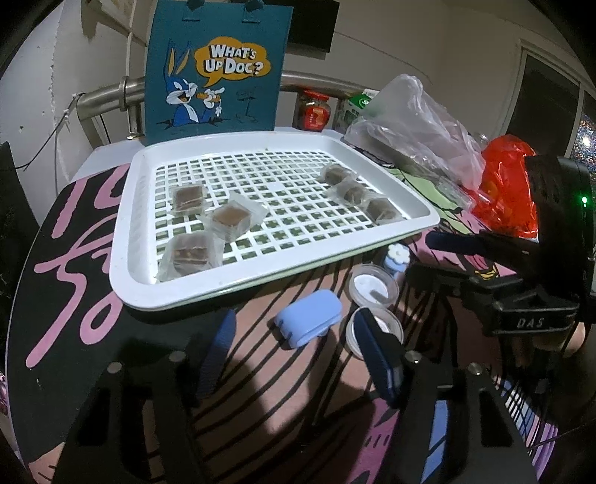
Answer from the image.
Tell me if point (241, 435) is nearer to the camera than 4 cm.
No.
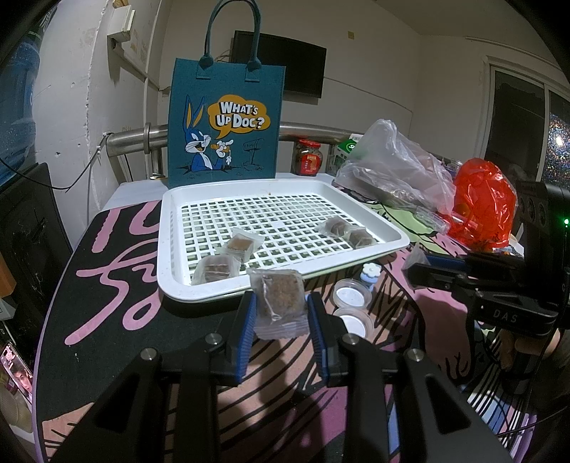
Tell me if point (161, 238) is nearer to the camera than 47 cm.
Yes.
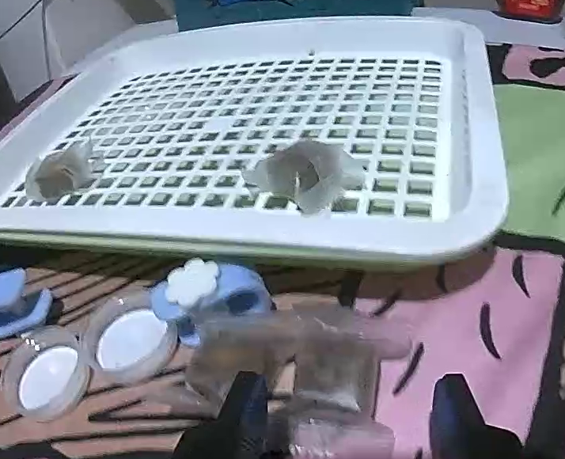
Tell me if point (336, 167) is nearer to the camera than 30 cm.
Yes.
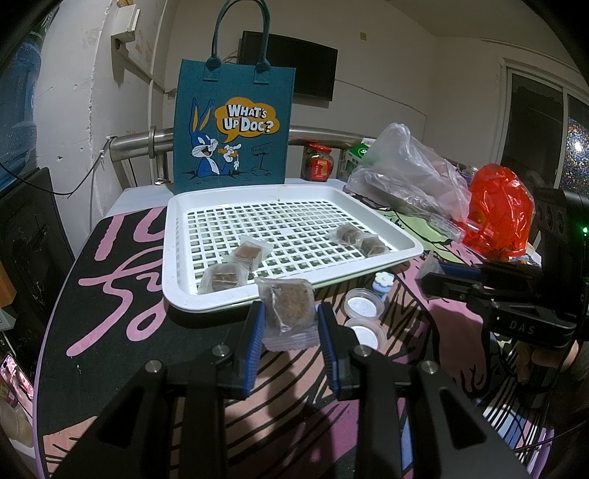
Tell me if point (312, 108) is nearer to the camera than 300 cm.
Yes.
